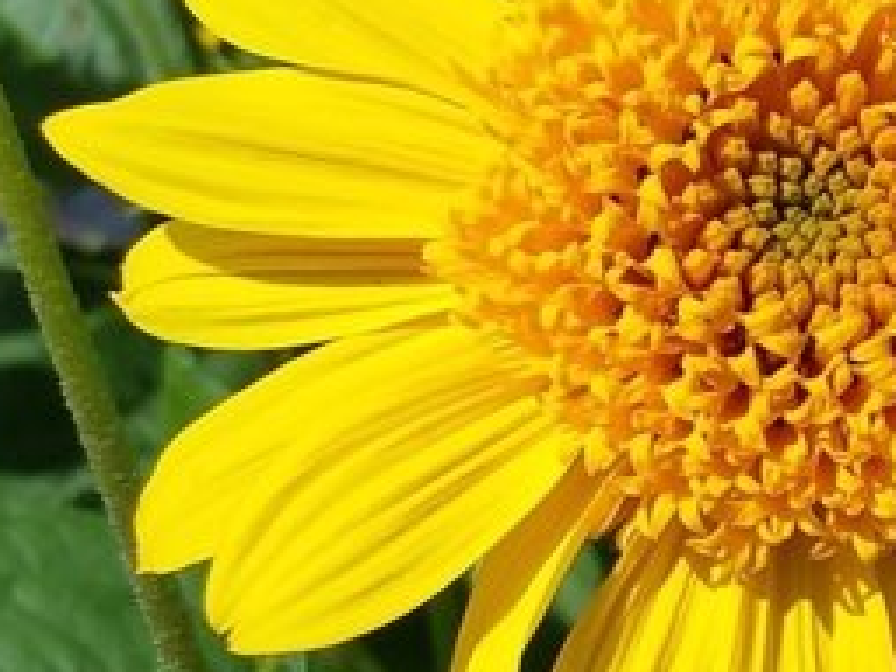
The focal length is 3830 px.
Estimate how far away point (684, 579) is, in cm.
22.8
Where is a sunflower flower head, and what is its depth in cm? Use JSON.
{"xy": [775, 274], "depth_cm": 22.4}
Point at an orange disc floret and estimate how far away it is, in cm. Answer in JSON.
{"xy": [803, 225], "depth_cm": 22.5}
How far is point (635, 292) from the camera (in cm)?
22.3
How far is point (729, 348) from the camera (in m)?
0.226
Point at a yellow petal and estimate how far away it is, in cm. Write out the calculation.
Pixel: (281, 152)
Edge pixels: (47, 134), (484, 166)
Size in pixels = sqrt((484 - 47)**2 + (166 - 134)**2) = 438 px
True size ~ 2.6 cm
Distance from the camera = focal length * true size / size in pixels = 3830 * 2.6 / 438 = 22.7 cm
